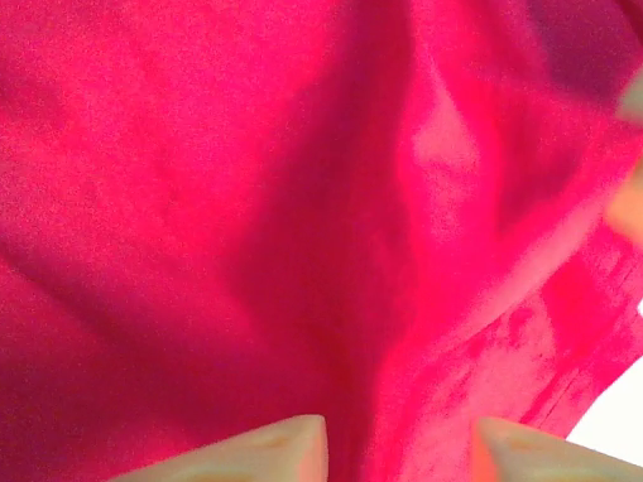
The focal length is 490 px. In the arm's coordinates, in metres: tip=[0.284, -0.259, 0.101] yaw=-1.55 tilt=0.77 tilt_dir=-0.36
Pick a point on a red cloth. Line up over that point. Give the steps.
Red cloth: at (291, 187)
Spot straight below the gripper: (315, 411)
Gap right in the image ≈ -0.013 m
Gap up in the image ≈ 0.079 m
Image right, in the arm's axes = (cos(yaw), sin(yaw)) = (cos(-1.55), sin(-1.55)) = (0.021, -1.000)
Image up, in the arm's axes = (-sin(yaw), cos(yaw)) = (1.000, 0.021)
Move = gap right * image right + gap up * image up = -0.013 * (0.021, -1.000) + 0.079 * (1.000, 0.021) = (0.079, 0.015) m
Target = tip + move = (0.284, -0.259) + (0.079, 0.015) = (0.363, -0.244) m
Distance to move = sqrt(0.079^2 + 0.015^2) = 0.080 m
Already lined up (within 0.02 m)? 0.080 >= 0.02, so no
